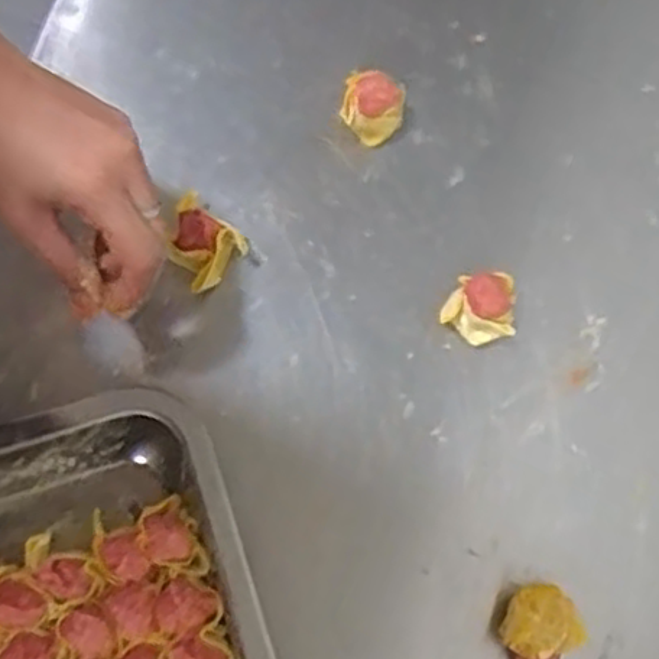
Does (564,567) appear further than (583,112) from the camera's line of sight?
No

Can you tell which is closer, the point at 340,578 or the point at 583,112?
the point at 340,578

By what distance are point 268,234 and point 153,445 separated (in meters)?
0.144

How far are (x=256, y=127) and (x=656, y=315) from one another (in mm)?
261

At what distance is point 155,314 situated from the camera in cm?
54.1

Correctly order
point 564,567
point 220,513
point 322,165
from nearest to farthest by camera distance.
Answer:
point 220,513, point 564,567, point 322,165

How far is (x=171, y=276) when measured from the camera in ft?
1.794

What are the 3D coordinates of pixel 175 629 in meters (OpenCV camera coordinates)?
(-0.076, 0.149, 0.454)

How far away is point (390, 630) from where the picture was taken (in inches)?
19.67

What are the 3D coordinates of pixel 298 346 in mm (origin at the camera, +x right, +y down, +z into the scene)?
(-18, 10, 538)

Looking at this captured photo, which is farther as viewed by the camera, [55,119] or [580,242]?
[580,242]

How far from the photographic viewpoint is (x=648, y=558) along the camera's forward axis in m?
0.517

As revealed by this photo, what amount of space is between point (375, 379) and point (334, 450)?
0.048m

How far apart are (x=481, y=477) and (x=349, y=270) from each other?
141mm

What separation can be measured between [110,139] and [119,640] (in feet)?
0.792

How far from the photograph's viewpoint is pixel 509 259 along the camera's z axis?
1.845ft

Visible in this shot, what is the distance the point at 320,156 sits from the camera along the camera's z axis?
56.9 centimetres

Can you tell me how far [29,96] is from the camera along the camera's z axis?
410mm

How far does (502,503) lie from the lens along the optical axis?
1.704ft

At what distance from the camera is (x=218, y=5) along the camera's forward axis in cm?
59.6

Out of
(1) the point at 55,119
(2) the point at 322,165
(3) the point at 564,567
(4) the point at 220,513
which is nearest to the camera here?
(1) the point at 55,119

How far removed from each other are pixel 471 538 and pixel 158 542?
0.174 m

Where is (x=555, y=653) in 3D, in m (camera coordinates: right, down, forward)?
(0.116, 0.166, 0.478)
